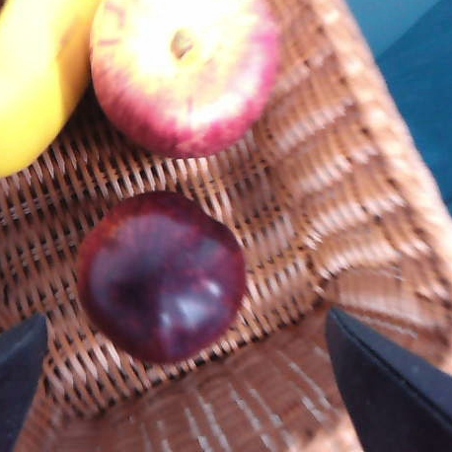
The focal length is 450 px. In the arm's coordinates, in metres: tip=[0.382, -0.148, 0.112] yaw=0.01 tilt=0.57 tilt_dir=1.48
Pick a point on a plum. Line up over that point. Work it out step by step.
Plum: pixel (160, 275)
Going straight down, the gripper lands at: (188, 321)
Gap right in the image ≈ -0.009 m
Gap up in the image ≈ 0.014 m
Image right, in the arm's axes = (cos(yaw), sin(yaw)) = (cos(0.01), sin(0.01)) = (1.000, 0.010)
Image up, in the arm's axes = (-sin(yaw), cos(yaw)) = (-0.010, 1.000)
Move = gap right × image right + gap up × image up = -0.009 × (1.000, 0.010) + 0.014 × (-0.010, 1.000) = (-0.009, 0.014) m
Target = tip + move = (0.382, -0.148) + (-0.009, 0.014) = (0.373, -0.134) m
Distance to move = √((-0.009)² + 0.014²) = 0.017 m
Lined up to begin with (within 0.02 m)? 0.017 < 0.02, so yes
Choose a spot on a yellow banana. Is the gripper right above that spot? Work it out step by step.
Yellow banana: pixel (3, 88)
Going straight down, the gripper lands at: (188, 321)
Gap right in the image ≈ -0.058 m
Gap up in the image ≈ 0.074 m
Image right, in the arm's axes = (cos(yaw), sin(yaw)) = (cos(0.01), sin(0.01)) = (1.000, 0.010)
Image up, in the arm's axes = (-sin(yaw), cos(yaw)) = (-0.010, 1.000)
Move = gap right × image right + gap up × image up = -0.058 × (1.000, 0.010) + 0.074 × (-0.010, 1.000) = (-0.059, 0.073) m
Target = tip + move = (0.382, -0.148) + (-0.059, 0.073) = (0.323, -0.075) m
Distance to move = √((-0.059)² + 0.073²) = 0.094 m
Lined up (within 0.02 m)? 0.094 ≥ 0.02, so no
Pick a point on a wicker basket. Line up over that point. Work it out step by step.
Wicker basket: pixel (378, 204)
Going straight down, the gripper lands at: (188, 321)
Gap right in the image ≈ 0.073 m
Gap up in the image ≈ 0.042 m
Image right, in the arm's axes = (cos(yaw), sin(yaw)) = (cos(0.01), sin(0.01)) = (1.000, 0.010)
Image up, in the arm's axes = (-sin(yaw), cos(yaw)) = (-0.010, 1.000)
Move = gap right × image right + gap up × image up = 0.073 × (1.000, 0.010) + 0.042 × (-0.010, 1.000) = (0.073, 0.043) m
Target = tip + move = (0.382, -0.148) + (0.073, 0.043) = (0.455, -0.105) m
Distance to move = √(0.073² + 0.043²) = 0.085 m
Lined up to begin with (within 0.02 m)? 0.085 ≥ 0.02, so no
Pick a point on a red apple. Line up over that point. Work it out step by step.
Red apple: pixel (183, 61)
Going straight down, the gripper lands at: (188, 321)
Gap right in the image ≈ -0.001 m
Gap up in the image ≈ 0.084 m
Image right, in the arm's axes = (cos(yaw), sin(yaw)) = (cos(0.01), sin(0.01)) = (1.000, 0.010)
Image up, in the arm's axes = (-sin(yaw), cos(yaw)) = (-0.010, 1.000)
Move = gap right × image right + gap up × image up = -0.001 × (1.000, 0.010) + 0.084 × (-0.010, 1.000) = (-0.002, 0.084) m
Target = tip + move = (0.382, -0.148) + (-0.002, 0.084) = (0.380, -0.064) m
Distance to move = √((-0.002)² + 0.084²) = 0.084 m
Lined up to begin with (within 0.02 m)? 0.084 ≥ 0.02, so no
